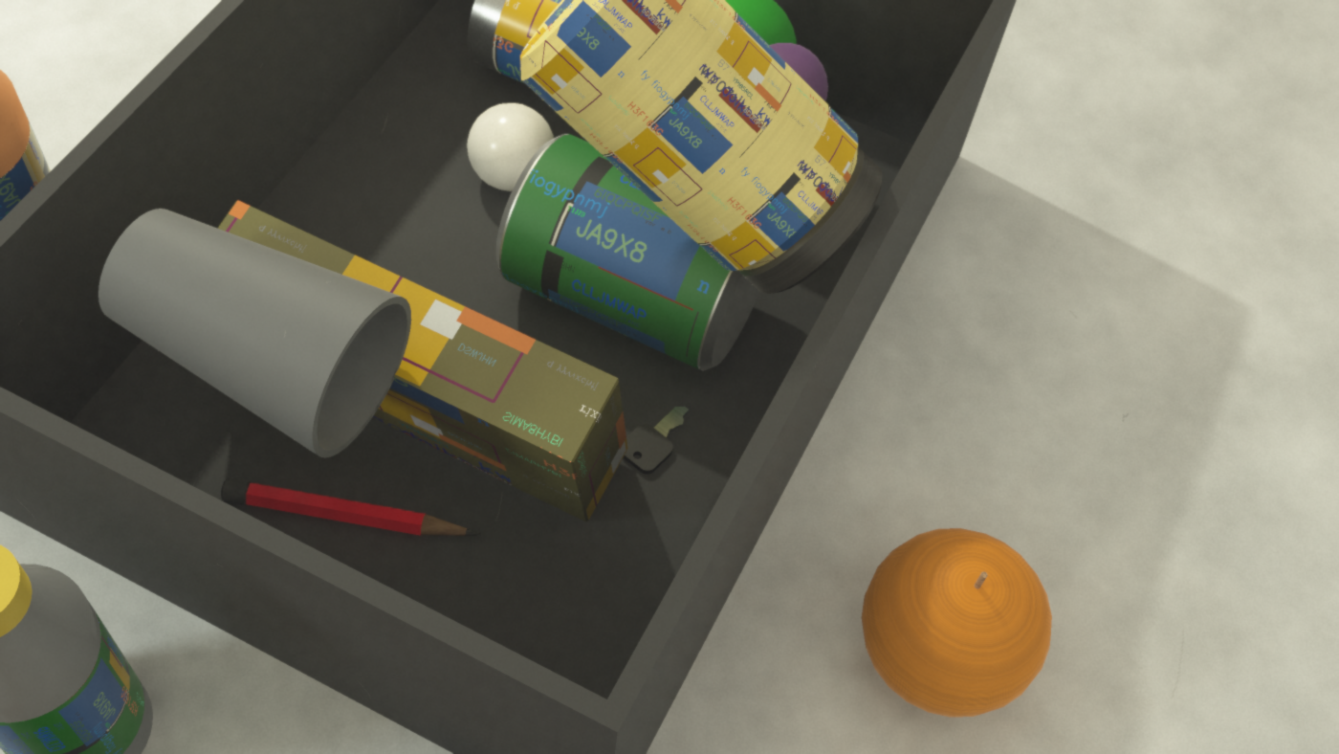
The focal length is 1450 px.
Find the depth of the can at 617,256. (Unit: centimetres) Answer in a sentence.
The z-distance from the camera to the can at 617,256 is 63.1 centimetres.

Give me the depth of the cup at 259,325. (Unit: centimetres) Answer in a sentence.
Along the camera's viewing axis, the cup at 259,325 is 51.6 centimetres out.

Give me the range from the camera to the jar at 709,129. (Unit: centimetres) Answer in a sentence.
The jar at 709,129 lies at roughly 54.6 centimetres from the camera.

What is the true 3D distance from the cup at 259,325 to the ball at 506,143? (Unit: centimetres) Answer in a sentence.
The 3D distance between the cup at 259,325 and the ball at 506,143 comes to 21.3 centimetres.

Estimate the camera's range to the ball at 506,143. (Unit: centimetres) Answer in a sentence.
Seen from the camera, the ball at 506,143 lies at a depth of 69.5 centimetres.

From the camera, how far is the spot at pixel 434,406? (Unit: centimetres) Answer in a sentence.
Along the camera's viewing axis, the spot at pixel 434,406 is 58.1 centimetres out.

